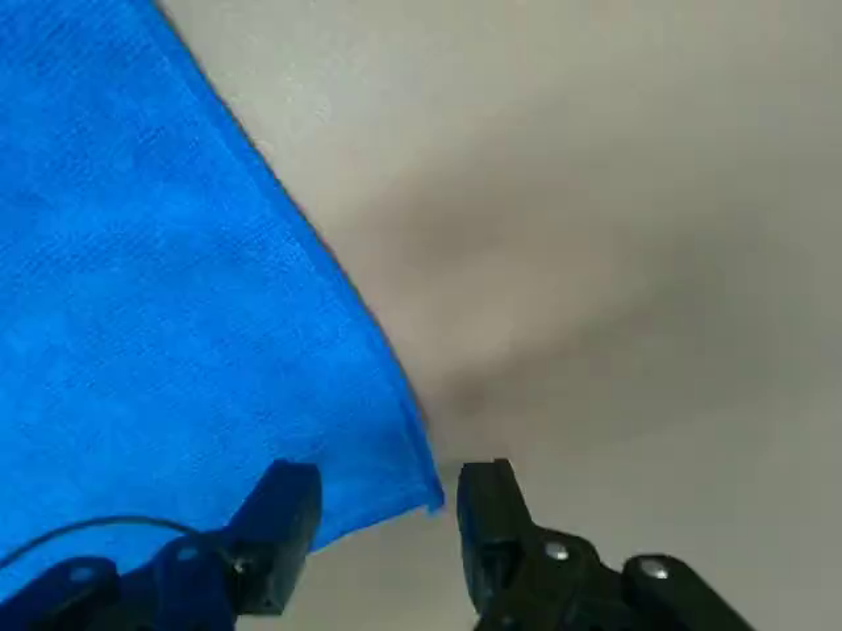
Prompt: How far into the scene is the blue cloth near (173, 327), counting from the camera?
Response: Approx. 17.0 cm.

